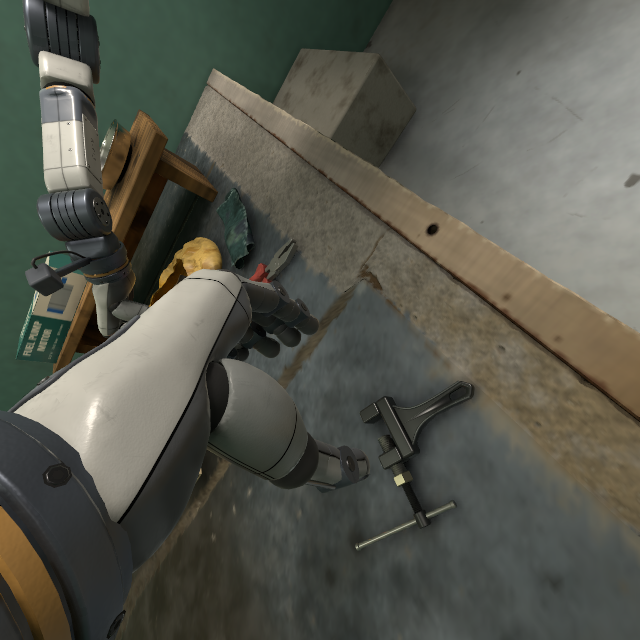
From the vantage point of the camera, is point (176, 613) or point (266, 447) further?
point (176, 613)

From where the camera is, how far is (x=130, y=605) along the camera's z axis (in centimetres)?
58.3

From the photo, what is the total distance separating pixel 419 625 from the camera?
10.04 inches

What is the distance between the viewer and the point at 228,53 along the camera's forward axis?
945mm

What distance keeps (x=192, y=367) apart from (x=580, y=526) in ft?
0.865

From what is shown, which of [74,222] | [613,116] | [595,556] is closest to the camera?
[595,556]

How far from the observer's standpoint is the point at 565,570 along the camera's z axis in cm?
20.5

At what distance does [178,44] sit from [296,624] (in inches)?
49.93

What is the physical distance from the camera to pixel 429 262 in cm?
32.2

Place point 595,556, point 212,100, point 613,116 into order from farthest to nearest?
point 212,100 > point 613,116 > point 595,556

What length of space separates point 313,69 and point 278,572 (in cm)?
118.2

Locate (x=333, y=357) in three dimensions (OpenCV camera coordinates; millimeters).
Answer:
(16, 45, 379)

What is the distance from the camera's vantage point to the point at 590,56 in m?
0.625

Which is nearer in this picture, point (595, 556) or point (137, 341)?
point (137, 341)

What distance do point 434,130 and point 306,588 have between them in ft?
3.232

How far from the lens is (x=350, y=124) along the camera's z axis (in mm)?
822

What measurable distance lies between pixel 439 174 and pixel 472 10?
0.467 m

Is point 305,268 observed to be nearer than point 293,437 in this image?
No

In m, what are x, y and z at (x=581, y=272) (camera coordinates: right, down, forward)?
(0.460, -0.084, 0.559)

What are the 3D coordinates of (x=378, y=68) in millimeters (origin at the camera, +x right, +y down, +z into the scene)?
(143, -613, 774)

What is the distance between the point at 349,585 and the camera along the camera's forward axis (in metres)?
0.303

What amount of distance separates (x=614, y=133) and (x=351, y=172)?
525 millimetres

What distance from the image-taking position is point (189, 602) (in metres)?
0.463
